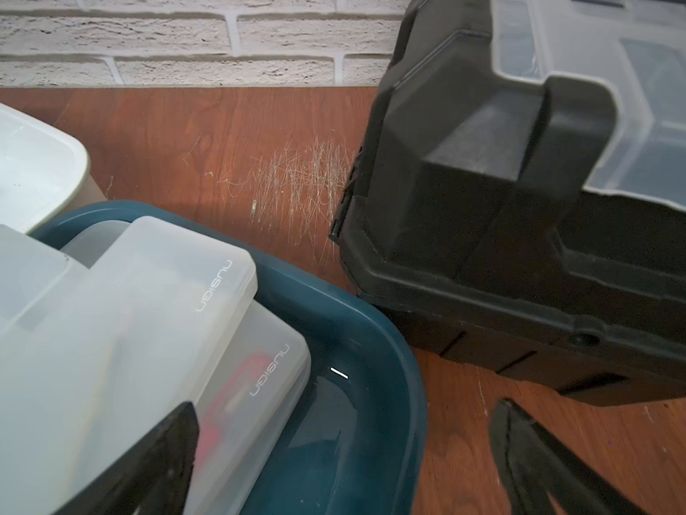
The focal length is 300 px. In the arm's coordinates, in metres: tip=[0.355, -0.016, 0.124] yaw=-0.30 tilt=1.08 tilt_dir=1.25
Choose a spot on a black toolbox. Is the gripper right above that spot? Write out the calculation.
Black toolbox: at (615, 299)
Going straight down, the gripper lands at: (340, 445)
Gap right in the image ≈ 0.098 m
Gap up in the image ≈ 0.036 m
Image right, in the arm's axes = (cos(yaw), sin(yaw)) = (cos(-0.30), sin(-0.30)) = (0.955, -0.296)
Image up, in the arm's axes = (-sin(yaw), cos(yaw)) = (0.296, 0.955)
Move = gap right * image right + gap up * image up = 0.098 * (0.955, -0.296) + 0.036 * (0.296, 0.955) = (0.104, 0.005) m
Goal = tip + move = (0.355, -0.016) + (0.104, 0.005) = (0.459, -0.011) m
Distance to move = sqrt(0.104^2 + 0.005^2) = 0.104 m
Lined up (within 0.02 m)? 0.104 >= 0.02, so no
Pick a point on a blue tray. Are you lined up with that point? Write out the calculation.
Blue tray: at (342, 466)
Going straight down, the gripper lands at: (340, 445)
Gap right in the image ≈ 0.001 m
Gap up in the image ≈ -0.010 m
Image right, in the arm's axes = (cos(yaw), sin(yaw)) = (cos(-0.30), sin(-0.30)) = (0.955, -0.296)
Image up, in the arm's axes = (-sin(yaw), cos(yaw)) = (0.296, 0.955)
Move = gap right * image right + gap up * image up = 0.001 * (0.955, -0.296) + (-0.010) * (0.296, 0.955) = (-0.002, -0.010) m
Goal = tip + move = (0.355, -0.016) + (-0.002, -0.010) = (0.353, -0.026) m
Distance to move = sqrt((-0.002)^2 + (-0.010)^2) = 0.010 m
Lined up (within 0.02 m)? 0.010 < 0.02, so yes
